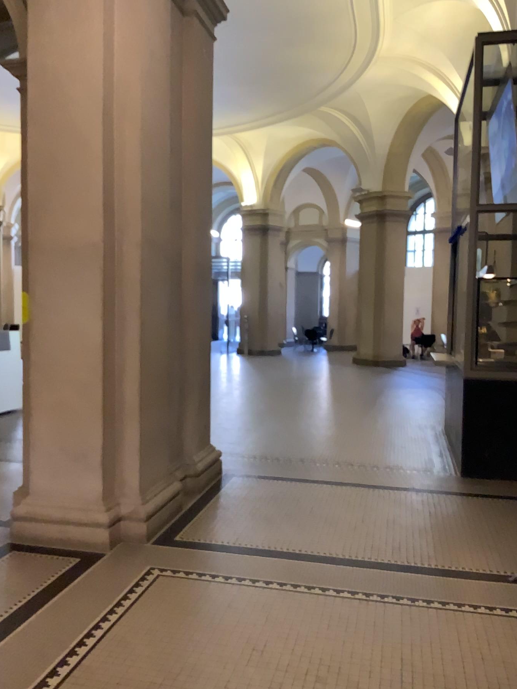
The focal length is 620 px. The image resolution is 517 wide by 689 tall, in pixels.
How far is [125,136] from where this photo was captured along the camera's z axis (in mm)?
4071

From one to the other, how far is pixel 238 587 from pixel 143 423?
1.47 meters

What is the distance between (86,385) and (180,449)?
3.95 feet

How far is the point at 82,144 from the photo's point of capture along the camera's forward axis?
3936 mm

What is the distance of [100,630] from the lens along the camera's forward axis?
297cm

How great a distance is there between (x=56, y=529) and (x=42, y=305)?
4.83 ft

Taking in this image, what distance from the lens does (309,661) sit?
2.75 m

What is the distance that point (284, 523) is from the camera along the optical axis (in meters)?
4.41

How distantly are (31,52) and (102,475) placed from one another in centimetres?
283

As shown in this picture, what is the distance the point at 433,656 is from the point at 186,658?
3.64 feet

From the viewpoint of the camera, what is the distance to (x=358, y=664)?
2.73 meters

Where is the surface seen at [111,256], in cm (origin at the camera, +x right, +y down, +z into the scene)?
(-97, -58, 408)

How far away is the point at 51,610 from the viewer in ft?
10.4

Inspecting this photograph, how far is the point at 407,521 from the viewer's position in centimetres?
452

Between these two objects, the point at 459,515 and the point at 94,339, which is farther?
the point at 459,515

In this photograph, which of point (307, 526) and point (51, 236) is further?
point (307, 526)

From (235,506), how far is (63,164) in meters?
2.74

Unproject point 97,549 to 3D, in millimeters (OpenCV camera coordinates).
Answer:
(-1033, 1316, 3971)

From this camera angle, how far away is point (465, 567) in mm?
3806

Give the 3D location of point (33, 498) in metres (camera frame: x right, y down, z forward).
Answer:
(-1.49, 1.02, 4.12)

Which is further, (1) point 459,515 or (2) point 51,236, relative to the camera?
(1) point 459,515
